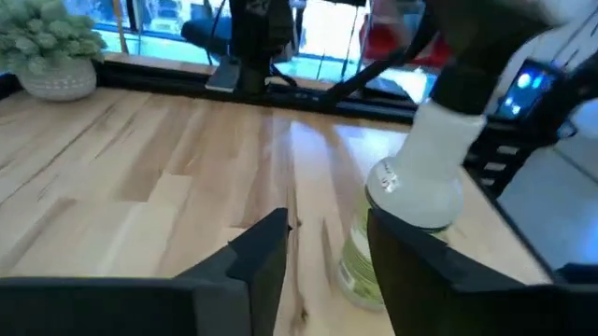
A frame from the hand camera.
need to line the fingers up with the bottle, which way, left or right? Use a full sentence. From the hand's current position, the bottle is to the right.
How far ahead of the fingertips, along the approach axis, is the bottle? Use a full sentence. Measured along the approach axis, the fingertips are short of the bottle by 83 mm.
